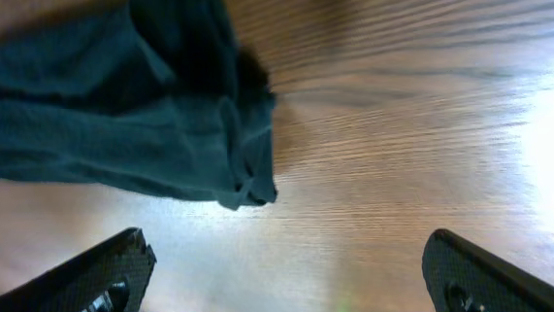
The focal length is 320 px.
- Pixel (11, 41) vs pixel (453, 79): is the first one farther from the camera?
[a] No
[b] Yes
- [b] Yes
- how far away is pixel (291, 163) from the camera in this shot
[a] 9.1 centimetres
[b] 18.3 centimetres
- [b] 18.3 centimetres
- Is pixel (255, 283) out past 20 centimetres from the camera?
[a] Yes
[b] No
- [a] Yes
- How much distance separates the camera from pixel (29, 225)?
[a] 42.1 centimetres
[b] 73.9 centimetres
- [a] 42.1 centimetres
